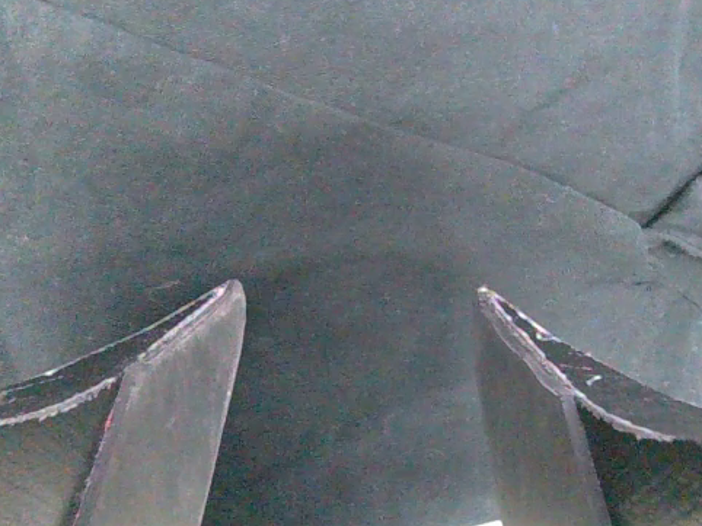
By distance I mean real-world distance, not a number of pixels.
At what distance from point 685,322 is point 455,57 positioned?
0.488ft

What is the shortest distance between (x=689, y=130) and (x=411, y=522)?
0.588ft

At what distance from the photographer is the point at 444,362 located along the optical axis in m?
0.185

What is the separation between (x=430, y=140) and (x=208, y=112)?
6.6cm

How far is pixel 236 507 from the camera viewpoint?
0.164 metres

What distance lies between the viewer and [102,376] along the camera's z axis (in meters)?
0.089

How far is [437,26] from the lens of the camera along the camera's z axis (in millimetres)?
167

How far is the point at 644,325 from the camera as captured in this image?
0.218 m

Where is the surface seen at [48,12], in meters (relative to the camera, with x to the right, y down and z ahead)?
(-0.069, -0.057, 0.129)

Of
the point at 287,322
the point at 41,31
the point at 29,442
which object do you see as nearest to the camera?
the point at 29,442

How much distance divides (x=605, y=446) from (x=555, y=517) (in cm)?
2.4

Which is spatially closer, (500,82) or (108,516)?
(108,516)

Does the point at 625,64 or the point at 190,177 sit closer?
the point at 190,177

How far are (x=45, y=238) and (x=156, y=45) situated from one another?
53 mm

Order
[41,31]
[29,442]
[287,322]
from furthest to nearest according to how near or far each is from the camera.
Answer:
[287,322]
[41,31]
[29,442]

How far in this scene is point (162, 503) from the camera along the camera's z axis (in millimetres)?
102

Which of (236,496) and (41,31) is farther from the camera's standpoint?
(236,496)

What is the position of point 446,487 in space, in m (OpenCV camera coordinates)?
(0.032, 0.074, 0.192)

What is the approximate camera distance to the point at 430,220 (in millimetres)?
176

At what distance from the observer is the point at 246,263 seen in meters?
0.156

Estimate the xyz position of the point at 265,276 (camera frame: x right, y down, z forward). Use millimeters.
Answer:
(-23, 3, 158)

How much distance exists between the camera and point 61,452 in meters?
0.070

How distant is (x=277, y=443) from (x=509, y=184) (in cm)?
10.8
